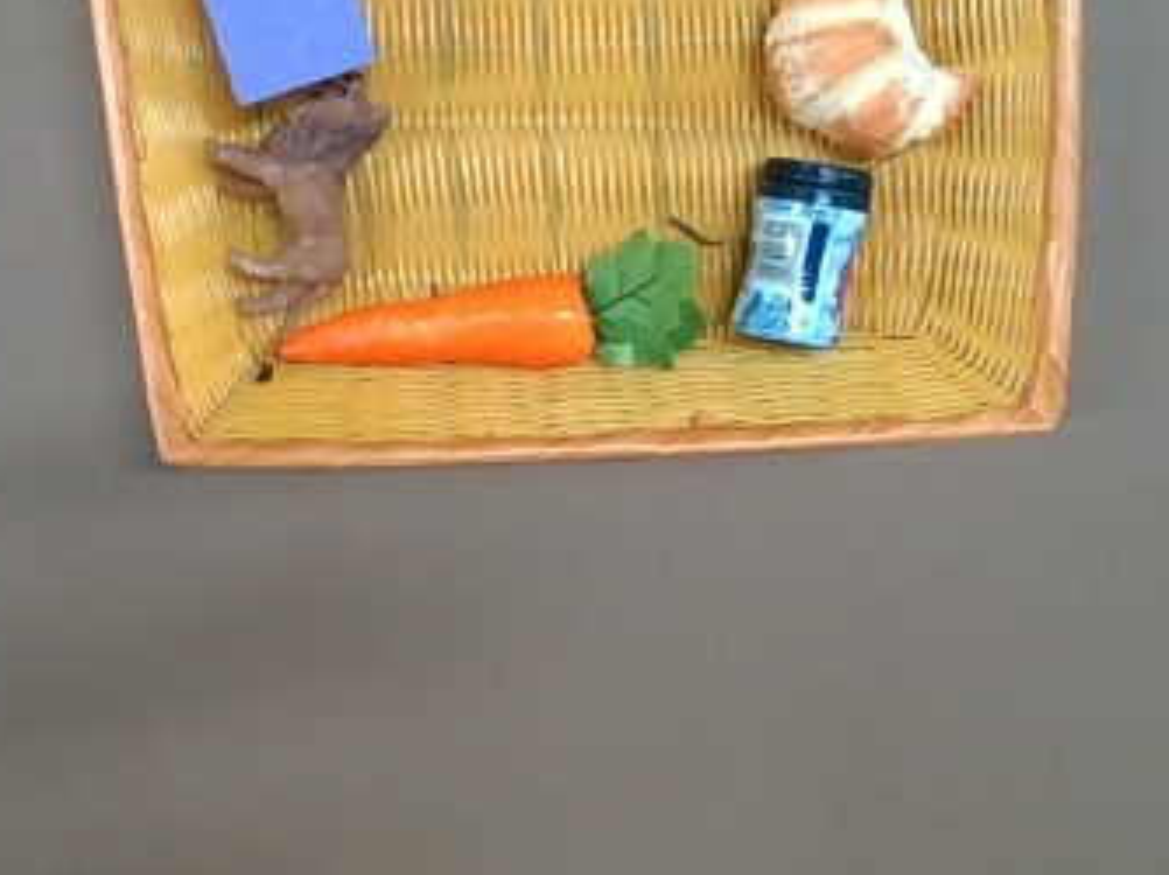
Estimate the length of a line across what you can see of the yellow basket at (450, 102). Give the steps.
Real size ≈ 39.3 cm
Edge pixels: (111, 121), (1079, 67)
Apparent size = √((1079 − 111)² + (121 − 67)²) = 970 px
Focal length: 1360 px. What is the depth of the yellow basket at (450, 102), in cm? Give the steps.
Depth = focal length × real size ÷ apparent size = 1360 × 39.3 ÷ 970 = 55.1 cm
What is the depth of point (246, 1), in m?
0.537
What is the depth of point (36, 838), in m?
0.693
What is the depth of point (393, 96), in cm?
61.2
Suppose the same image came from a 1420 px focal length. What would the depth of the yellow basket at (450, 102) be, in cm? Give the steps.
Depth = focal length × real size ÷ apparent size = 1420 × 39.3 ÷ 970 = 57.5 cm
